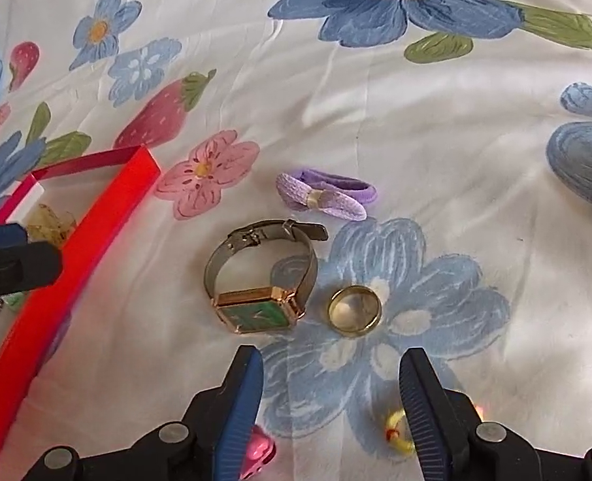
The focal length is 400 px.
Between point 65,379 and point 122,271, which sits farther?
point 122,271

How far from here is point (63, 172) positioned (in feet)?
1.141

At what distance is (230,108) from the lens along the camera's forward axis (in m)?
0.300

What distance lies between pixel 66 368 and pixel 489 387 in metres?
0.211

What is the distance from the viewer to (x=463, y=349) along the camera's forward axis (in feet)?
0.457

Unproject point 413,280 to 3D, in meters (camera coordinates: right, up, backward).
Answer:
(0.050, -0.017, -0.165)

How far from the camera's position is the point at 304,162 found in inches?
8.99

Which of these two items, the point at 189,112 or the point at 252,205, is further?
the point at 189,112

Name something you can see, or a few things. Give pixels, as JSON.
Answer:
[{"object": "gold ring", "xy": [354, 308]}, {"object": "red-rimmed box", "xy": [59, 276]}, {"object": "purple hair tie", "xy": [327, 191]}, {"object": "small yellow ring", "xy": [395, 434]}]

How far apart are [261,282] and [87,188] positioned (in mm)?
222

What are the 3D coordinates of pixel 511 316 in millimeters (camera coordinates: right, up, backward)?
(84, -30, -139)

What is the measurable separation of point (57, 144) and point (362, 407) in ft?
1.523

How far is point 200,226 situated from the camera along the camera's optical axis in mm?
233

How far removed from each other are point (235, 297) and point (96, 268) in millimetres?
131

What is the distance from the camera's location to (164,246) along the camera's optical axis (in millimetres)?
233

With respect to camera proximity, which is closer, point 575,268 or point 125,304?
point 575,268

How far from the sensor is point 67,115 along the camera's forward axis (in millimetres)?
450

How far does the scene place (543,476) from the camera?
0.196ft
